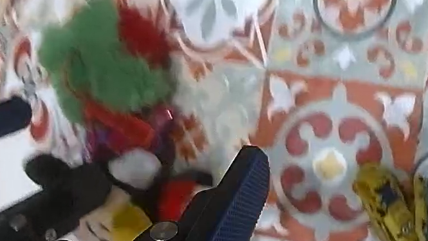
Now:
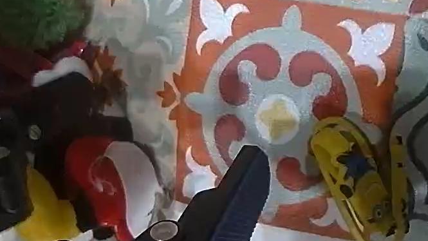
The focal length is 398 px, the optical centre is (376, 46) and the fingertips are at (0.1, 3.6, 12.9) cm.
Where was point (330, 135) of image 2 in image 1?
[368, 174]
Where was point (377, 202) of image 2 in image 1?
[404, 222]
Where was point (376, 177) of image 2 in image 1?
[403, 204]
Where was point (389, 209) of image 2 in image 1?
[413, 227]
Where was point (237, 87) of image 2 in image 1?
[299, 144]
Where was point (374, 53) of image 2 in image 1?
[401, 117]
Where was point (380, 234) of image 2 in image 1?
out of view
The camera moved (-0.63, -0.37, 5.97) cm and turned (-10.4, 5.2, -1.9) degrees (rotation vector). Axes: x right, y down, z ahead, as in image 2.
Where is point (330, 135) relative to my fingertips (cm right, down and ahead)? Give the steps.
In image 1: (368, 174)
Lens distortion: too large to triangulate
Depth ~ 13.9 cm
Right of the camera = (x - centre x) * depth / focal length = (330 - 376) * 13.9 / 398 = -1.6 cm
Down from the camera = (y - centre y) * depth / focal length = (135 - 46) * 13.9 / 398 = 3.1 cm
From the fingertips = (right, down, depth) - fingertips = (-1.6, 3.1, 13.9) - (0.1, 3.6, 12.9) = (-1.7, -0.5, 1.0) cm
Between the fingers? maybe
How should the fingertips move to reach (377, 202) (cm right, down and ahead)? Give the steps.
In image 1: (404, 222)
Lens distortion: too large to triangulate
Depth ~ 13.7 cm
Right of the camera ~ 0.0 cm
Down from the camera ~ 5.7 cm
From the fingertips = (right, down, depth) - fingertips = (0.0, 5.7, 13.7) - (0.1, 3.6, 12.9) = (-0.1, 2.1, 0.8) cm
Between the fingers? no
